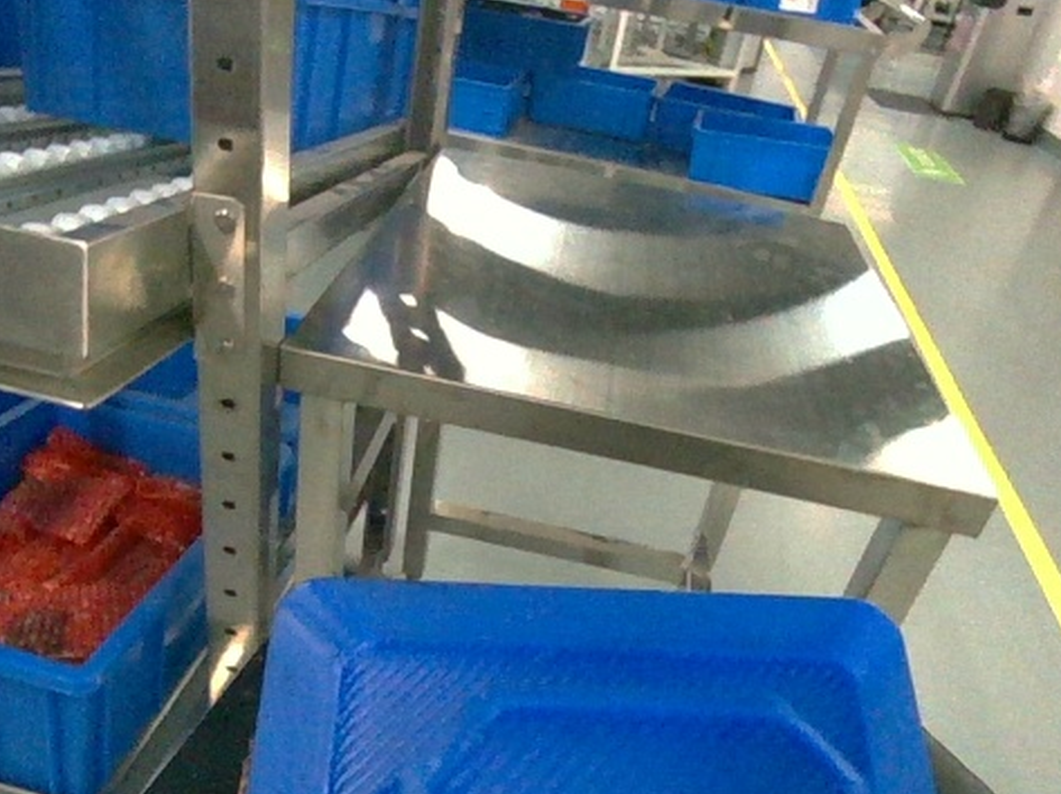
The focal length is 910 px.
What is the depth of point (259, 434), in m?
0.707
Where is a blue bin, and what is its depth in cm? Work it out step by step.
Position in the image: (517, 768)
Edge pixels: (254, 764), (929, 764)
Size in the image = 929 - 254 = 675 px
Physical size ~ 4.8 cm
Depth = focal length * physical size / size in the image = 910 * 4.8 / 675 = 6.5 cm
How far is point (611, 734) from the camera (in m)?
0.065
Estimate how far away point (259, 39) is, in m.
0.548
